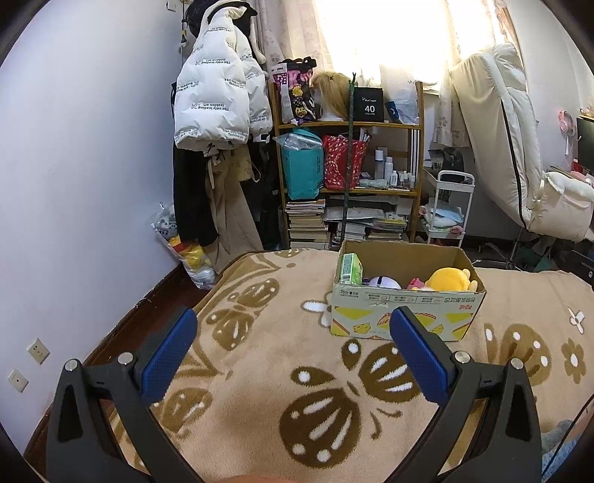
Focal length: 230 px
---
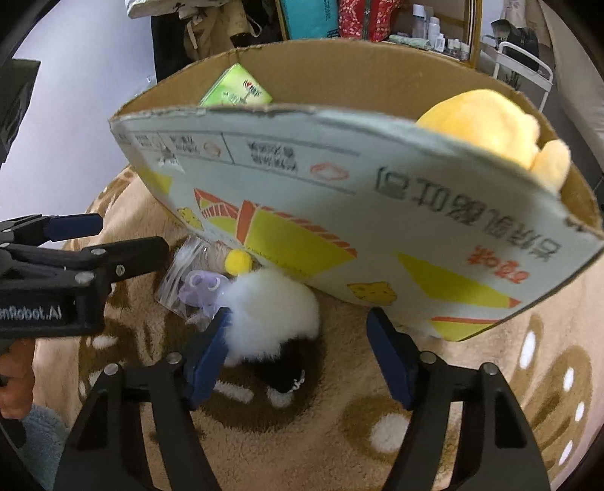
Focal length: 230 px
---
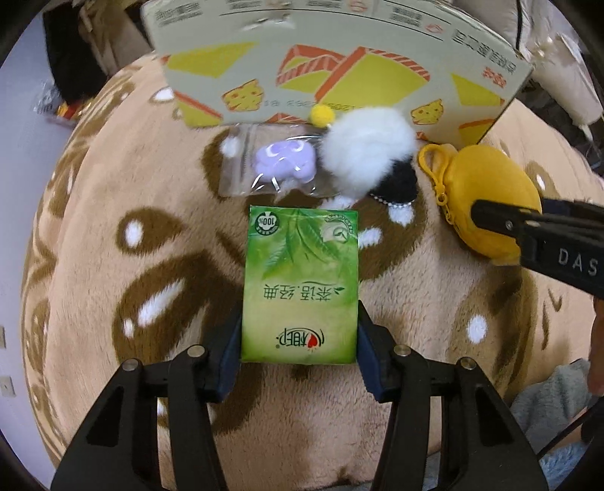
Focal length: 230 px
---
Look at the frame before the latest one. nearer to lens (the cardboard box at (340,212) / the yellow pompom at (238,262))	The cardboard box
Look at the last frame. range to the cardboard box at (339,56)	3.8 inches
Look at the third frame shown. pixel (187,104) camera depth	5.0 inches
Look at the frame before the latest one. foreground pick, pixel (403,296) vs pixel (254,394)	Pixel (403,296)
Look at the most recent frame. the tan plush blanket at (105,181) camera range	5.5 inches
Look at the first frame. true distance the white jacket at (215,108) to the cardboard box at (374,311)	29.7 inches
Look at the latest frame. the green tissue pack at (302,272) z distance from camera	3.9 inches
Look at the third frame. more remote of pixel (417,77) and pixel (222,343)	Pixel (417,77)
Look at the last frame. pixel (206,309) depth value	4.8 inches
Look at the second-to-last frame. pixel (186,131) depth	2.6 inches
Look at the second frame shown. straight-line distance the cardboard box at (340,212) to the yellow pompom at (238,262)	3.2 inches
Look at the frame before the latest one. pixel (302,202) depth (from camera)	2.9 inches
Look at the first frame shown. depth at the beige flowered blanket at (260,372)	12.0 inches
